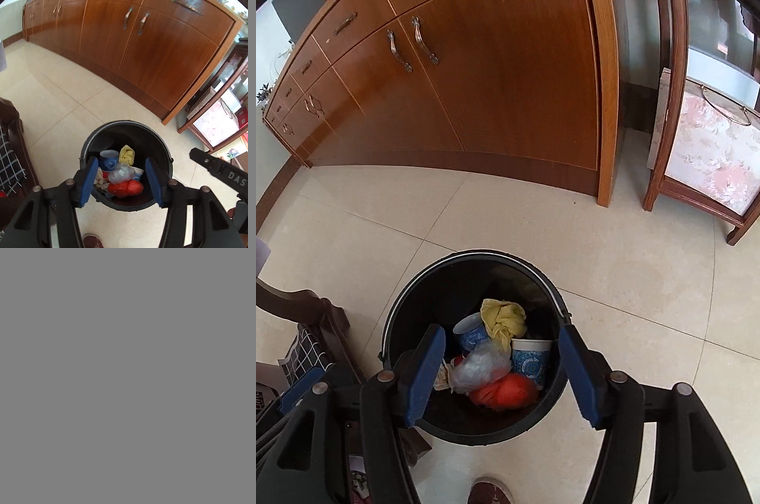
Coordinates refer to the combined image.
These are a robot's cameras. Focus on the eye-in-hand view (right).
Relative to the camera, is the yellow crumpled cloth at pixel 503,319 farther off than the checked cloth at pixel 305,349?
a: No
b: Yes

a: No

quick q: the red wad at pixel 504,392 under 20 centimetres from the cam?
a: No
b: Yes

a: No

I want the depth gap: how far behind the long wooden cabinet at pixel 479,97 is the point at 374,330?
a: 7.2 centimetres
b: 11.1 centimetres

b: 11.1 centimetres

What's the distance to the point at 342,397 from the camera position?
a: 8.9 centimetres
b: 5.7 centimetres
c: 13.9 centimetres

b: 5.7 centimetres

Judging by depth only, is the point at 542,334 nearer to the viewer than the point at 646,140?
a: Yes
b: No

a: Yes

